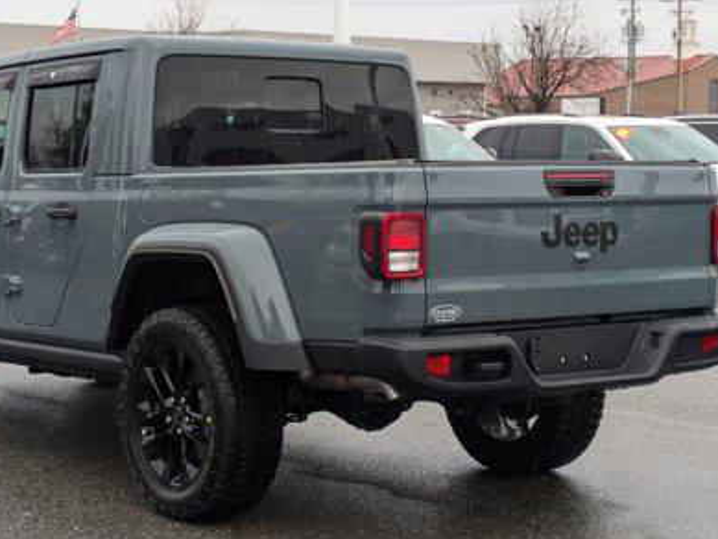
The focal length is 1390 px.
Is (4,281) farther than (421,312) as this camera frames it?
Yes

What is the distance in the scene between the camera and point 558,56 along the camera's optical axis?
46.4 meters

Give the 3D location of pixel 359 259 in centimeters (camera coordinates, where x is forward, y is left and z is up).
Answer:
(486, 0, 4)

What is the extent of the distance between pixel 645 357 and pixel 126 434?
84.7 inches

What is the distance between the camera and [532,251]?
5.16 m

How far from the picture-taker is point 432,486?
6.37 m

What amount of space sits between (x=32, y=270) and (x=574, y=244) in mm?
2573

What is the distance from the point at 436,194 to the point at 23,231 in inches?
95.6

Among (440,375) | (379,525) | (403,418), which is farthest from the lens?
(403,418)

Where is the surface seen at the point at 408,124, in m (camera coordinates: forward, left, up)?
(6.97, -0.25, 0.72)

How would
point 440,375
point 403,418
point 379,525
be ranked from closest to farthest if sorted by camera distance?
point 440,375 < point 379,525 < point 403,418

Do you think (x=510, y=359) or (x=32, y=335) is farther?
(x=32, y=335)

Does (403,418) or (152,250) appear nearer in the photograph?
(152,250)

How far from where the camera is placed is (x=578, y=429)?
6373mm

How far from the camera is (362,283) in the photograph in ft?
16.0

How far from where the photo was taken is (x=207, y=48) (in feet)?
20.3

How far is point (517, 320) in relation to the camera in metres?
5.13

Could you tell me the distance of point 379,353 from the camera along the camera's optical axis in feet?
15.9

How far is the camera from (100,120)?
6097 millimetres

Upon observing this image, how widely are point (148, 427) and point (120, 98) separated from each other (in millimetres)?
1426

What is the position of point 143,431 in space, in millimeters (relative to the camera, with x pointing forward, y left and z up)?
(5777, 896, -670)

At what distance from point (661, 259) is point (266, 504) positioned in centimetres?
195

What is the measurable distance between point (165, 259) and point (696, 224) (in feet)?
7.06
